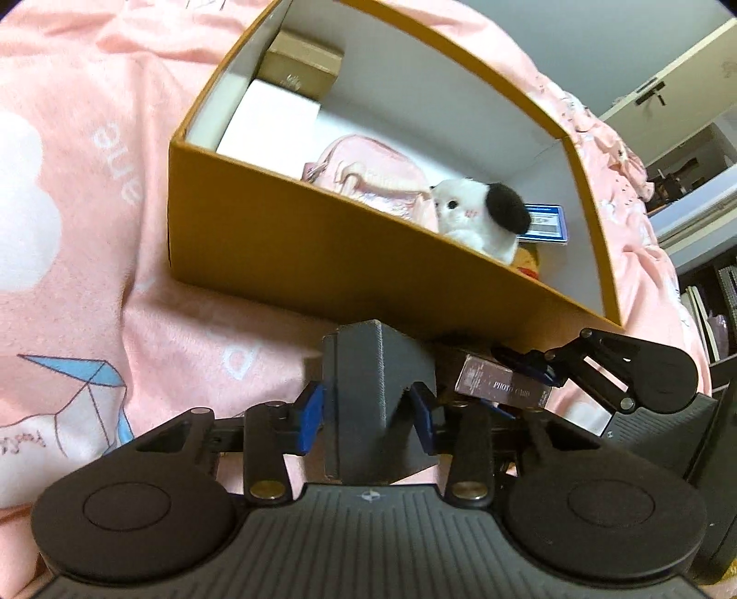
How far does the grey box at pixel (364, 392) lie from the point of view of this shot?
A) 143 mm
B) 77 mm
A
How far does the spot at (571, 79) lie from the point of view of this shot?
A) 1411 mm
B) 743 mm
A
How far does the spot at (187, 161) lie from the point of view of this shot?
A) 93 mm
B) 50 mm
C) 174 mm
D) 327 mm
A
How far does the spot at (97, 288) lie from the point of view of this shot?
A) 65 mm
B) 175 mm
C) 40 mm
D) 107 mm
D
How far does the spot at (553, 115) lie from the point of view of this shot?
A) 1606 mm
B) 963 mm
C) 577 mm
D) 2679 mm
C
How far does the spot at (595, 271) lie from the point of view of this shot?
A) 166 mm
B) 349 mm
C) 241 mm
C
